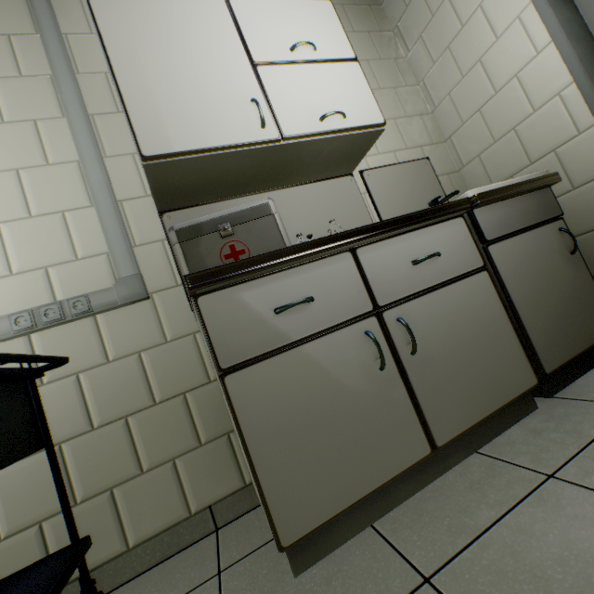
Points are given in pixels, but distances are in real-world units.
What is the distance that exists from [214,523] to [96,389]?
78cm

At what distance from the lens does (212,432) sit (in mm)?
1383

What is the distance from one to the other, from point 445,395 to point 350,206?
123 centimetres

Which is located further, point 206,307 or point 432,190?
point 432,190

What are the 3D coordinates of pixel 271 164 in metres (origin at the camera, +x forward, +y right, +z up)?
(1.50, -0.13, 0.67)

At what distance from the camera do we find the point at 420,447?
104 centimetres

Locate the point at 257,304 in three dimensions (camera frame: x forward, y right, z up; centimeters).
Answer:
(98, -13, -3)

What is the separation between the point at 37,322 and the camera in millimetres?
1249

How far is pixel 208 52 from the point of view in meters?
1.33

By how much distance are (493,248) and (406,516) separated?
1.15 m

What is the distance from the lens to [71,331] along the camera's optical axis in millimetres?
1312

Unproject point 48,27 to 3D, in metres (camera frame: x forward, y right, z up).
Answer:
(1.54, -1.28, 1.39)

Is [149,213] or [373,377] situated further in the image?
[149,213]

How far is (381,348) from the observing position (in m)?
1.08

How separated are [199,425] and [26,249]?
1.11 metres

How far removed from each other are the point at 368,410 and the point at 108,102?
1976mm

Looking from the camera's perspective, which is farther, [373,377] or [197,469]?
[197,469]

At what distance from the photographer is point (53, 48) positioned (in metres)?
1.52

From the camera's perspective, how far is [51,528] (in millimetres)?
1154

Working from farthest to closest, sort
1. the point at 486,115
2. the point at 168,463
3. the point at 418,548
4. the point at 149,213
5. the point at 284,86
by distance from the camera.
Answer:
the point at 486,115, the point at 149,213, the point at 284,86, the point at 168,463, the point at 418,548

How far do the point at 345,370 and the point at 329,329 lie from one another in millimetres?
154

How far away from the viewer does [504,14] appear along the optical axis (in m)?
1.70

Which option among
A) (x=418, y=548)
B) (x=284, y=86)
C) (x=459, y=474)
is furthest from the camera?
(x=284, y=86)
